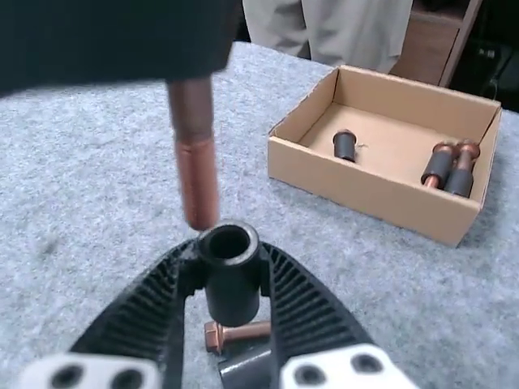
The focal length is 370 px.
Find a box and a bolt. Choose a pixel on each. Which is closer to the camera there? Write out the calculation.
Box: pixel (397, 117), depth ~ 36.8 cm
Bolt: pixel (219, 334), depth ~ 20.0 cm
Comparison: 20.0 < 36.8
Closer to the camera: bolt
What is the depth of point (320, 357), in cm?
7.7
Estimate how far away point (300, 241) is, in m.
0.26
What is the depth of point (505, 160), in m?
0.32
